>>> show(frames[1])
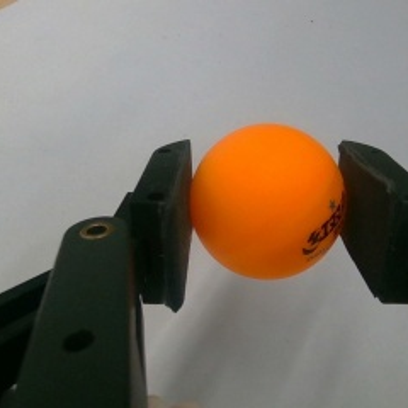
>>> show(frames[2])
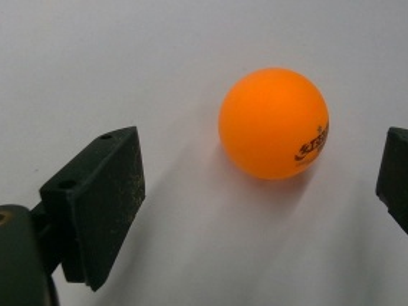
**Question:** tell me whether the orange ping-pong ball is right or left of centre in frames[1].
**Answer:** Right

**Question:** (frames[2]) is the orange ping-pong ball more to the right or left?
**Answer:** Right

